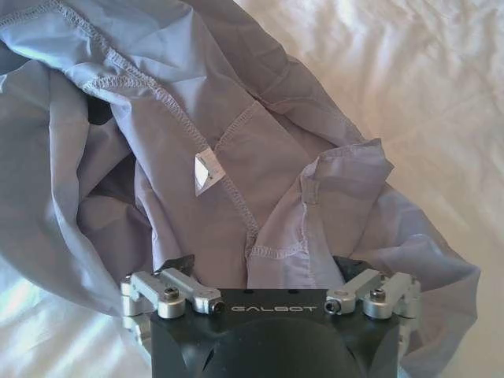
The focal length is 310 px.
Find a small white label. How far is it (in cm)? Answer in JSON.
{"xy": [209, 171], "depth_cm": 23.7}
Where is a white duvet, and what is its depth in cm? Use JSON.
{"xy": [412, 68], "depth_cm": 50.6}
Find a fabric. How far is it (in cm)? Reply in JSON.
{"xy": [100, 205], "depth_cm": 23.1}
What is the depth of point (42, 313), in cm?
22.2
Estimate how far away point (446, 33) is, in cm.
62.4
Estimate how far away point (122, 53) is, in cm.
26.3
